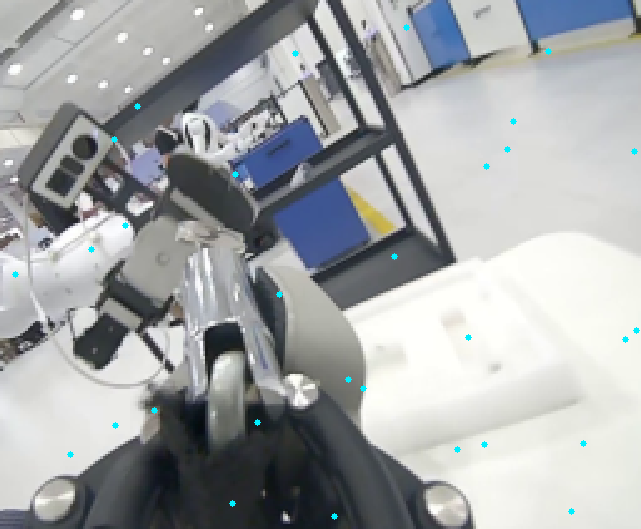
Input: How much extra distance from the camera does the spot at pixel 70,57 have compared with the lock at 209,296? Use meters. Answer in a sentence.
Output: Along the optical axis, the spot at pixel 70,57 is offset behind the lock at 209,296 by 5.55 m.
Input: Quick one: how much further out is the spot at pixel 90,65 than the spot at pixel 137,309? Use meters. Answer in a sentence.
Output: Relative to the camera, the spot at pixel 90,65 is deeper than the spot at pixel 137,309 by 5.53 m.
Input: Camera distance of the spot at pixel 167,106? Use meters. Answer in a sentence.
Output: From the lens, the spot at pixel 167,106 is about 0.92 m away.
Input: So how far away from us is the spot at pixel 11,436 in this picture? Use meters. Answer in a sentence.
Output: The camera sees the spot at pixel 11,436 at a depth of 2.26 m.
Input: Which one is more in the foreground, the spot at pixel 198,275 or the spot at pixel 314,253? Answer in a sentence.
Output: Looking at the spot at pixel 198,275 and the spot at pixel 314,253, the camera sits closer to the spot at pixel 198,275.
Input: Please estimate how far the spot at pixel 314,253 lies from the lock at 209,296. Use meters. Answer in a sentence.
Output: From the spot at pixel 314,253 to the lock at 209,296 it is 1.99 m.
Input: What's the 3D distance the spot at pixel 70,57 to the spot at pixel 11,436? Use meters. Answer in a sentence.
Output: In the real scene, the spot at pixel 70,57 and the spot at pixel 11,436 are separated by 5.71 m, point to point.
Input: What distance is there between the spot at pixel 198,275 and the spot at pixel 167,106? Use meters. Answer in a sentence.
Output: The spot at pixel 167,106 lies at a distance from the spot at pixel 198,275 of about 0.94 m.
